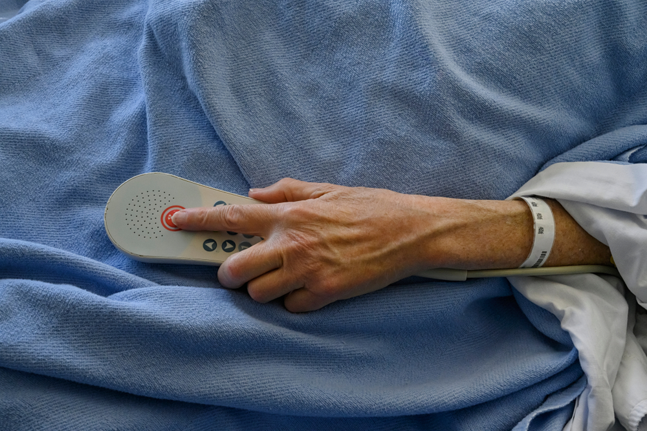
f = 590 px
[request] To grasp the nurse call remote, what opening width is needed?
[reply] 7.0 cm
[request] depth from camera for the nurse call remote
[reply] 47.2 cm
